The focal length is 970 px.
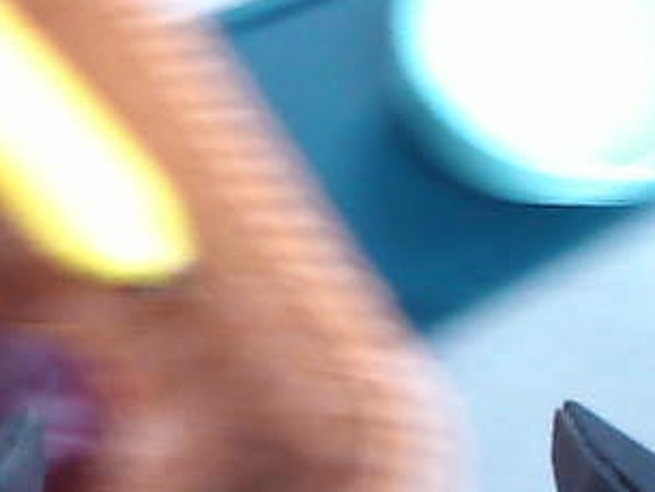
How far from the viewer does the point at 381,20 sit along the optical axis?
1.371 ft

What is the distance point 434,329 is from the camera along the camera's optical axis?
1.169 feet

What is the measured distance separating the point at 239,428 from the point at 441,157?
0.140 metres

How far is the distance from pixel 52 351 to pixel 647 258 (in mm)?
240

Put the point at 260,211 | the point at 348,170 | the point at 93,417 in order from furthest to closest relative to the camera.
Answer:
the point at 348,170
the point at 260,211
the point at 93,417

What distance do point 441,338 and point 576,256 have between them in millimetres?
68

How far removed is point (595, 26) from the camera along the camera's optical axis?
16.40 inches

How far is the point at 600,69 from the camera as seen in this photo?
1.342ft

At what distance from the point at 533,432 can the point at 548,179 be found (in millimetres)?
92

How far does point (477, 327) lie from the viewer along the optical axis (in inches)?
14.35

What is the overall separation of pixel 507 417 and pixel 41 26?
0.736 feet

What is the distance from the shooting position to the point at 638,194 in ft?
1.317

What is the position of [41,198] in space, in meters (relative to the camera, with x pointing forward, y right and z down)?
(0.303, -0.090, -0.015)

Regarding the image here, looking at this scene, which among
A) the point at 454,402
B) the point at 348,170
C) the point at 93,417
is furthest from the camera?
the point at 348,170

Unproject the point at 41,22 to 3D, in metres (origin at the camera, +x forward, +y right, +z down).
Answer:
(0.363, -0.108, -0.085)

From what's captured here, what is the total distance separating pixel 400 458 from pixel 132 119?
149mm

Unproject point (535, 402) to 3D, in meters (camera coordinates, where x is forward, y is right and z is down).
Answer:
(0.355, 0.075, 0.056)

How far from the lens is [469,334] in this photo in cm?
36.2

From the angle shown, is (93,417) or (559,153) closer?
(93,417)

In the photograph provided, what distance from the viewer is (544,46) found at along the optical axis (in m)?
0.410

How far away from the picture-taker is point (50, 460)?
25.7cm
